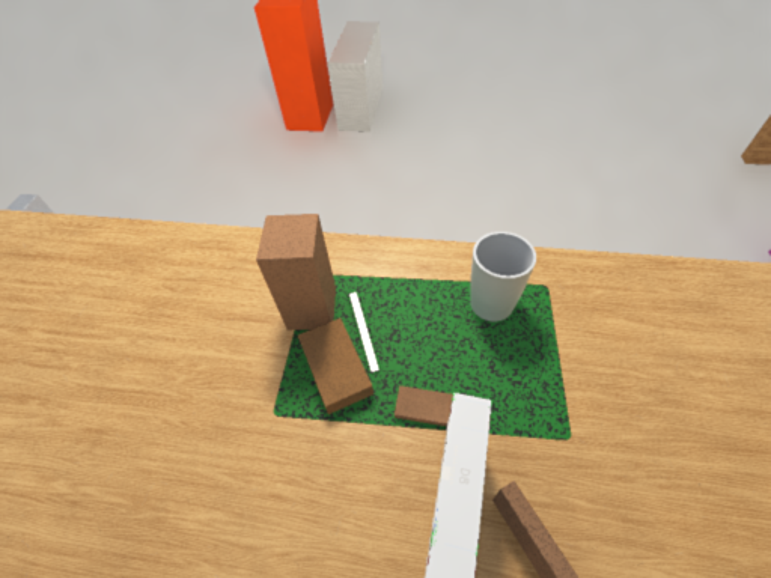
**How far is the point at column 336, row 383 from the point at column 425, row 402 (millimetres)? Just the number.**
116

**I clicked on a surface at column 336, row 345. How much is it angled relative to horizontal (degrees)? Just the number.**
0

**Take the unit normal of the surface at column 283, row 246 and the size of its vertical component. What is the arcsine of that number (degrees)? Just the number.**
90

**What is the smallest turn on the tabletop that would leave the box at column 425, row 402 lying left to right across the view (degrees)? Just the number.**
11

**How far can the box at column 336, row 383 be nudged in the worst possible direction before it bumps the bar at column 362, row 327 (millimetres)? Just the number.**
10

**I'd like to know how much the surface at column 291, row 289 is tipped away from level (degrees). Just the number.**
90

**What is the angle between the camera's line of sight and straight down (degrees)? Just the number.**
37

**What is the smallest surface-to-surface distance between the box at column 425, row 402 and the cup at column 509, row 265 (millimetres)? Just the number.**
127

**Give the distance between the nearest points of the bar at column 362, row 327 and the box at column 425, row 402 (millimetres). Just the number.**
39

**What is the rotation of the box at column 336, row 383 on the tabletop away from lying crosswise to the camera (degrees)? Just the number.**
66

